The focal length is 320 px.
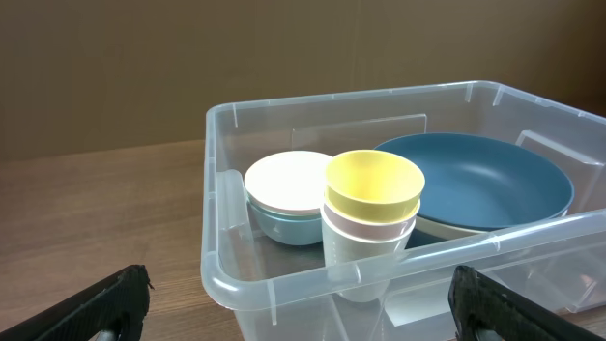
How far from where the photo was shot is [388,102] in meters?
0.407

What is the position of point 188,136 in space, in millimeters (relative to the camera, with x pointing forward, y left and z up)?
(597, 218, 65)

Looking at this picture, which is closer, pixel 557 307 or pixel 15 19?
pixel 557 307

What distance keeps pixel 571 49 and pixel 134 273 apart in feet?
3.119

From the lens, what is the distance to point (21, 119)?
0.515 metres

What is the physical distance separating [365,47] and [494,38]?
286 mm

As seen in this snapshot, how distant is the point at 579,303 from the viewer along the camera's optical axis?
0.268 metres

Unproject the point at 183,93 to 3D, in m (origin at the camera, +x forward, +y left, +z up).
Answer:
(0.555, 0.213, 0.137)

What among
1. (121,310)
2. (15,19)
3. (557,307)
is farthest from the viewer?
(15,19)

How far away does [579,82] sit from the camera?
29.97 inches

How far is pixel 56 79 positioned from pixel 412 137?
559 millimetres

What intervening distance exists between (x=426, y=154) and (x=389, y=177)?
0.202 meters

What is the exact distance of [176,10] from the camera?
0.488 metres

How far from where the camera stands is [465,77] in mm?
677

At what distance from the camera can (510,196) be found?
356 millimetres

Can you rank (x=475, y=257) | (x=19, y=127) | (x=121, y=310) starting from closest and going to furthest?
1. (x=121, y=310)
2. (x=475, y=257)
3. (x=19, y=127)

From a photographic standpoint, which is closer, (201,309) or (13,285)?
(201,309)

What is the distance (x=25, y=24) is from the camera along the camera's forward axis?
17.87 inches

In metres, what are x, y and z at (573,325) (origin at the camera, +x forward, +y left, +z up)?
(0.061, -0.053, -0.030)

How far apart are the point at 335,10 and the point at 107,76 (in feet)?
1.318

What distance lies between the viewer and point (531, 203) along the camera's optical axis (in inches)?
12.96

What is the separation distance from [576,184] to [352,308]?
1.004 ft

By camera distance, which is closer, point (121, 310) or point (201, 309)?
point (121, 310)
